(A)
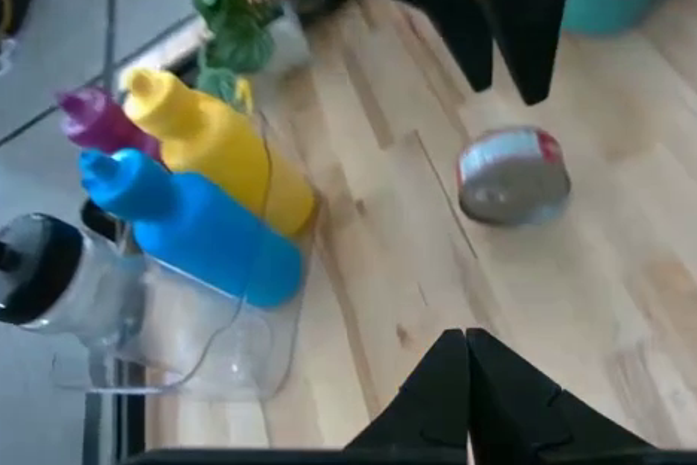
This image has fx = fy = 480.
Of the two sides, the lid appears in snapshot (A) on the left.
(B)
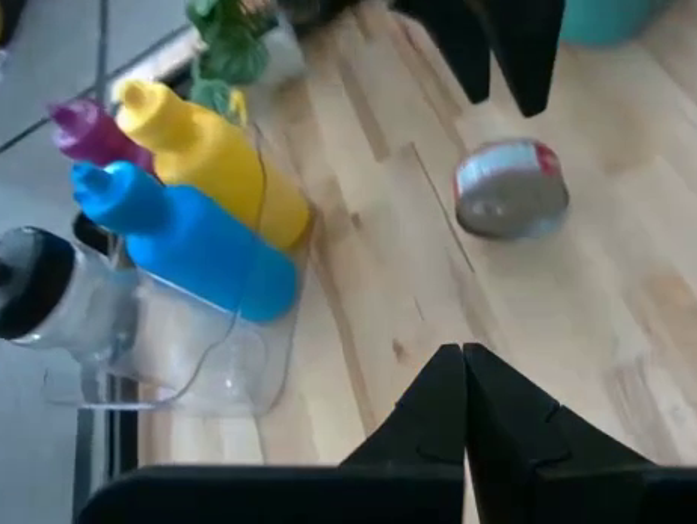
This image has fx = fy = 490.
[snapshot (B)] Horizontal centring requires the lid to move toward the right.
